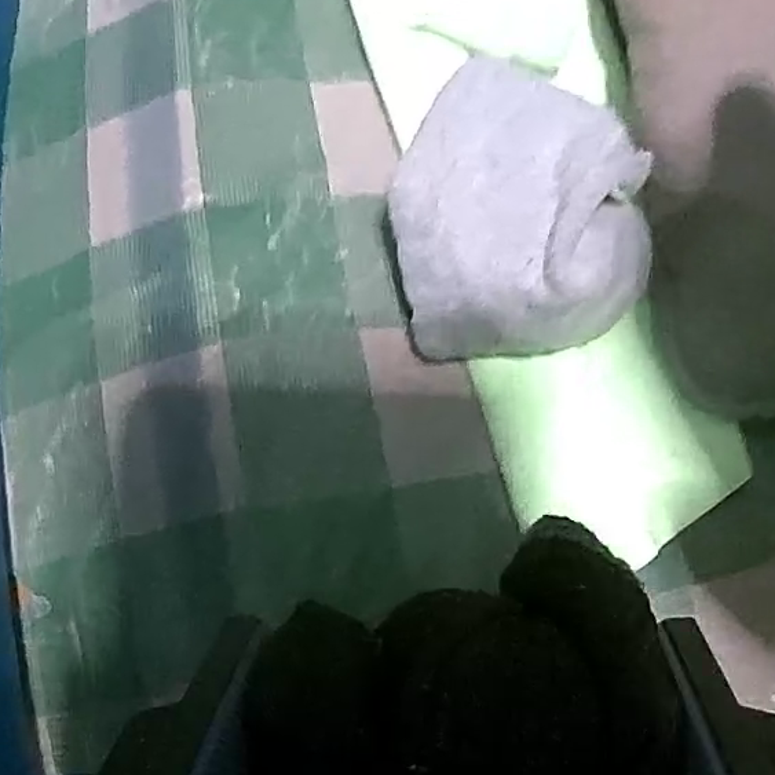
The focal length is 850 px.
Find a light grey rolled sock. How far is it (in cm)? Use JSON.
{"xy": [518, 215], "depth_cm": 15.7}
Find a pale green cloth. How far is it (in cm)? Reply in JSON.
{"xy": [596, 424], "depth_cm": 18.5}
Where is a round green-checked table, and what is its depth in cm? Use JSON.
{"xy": [237, 201], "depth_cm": 18.3}
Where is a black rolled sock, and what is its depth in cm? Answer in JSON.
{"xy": [460, 724], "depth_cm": 9.5}
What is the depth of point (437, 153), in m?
0.163
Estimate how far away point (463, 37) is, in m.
0.208
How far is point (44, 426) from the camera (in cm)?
17.4
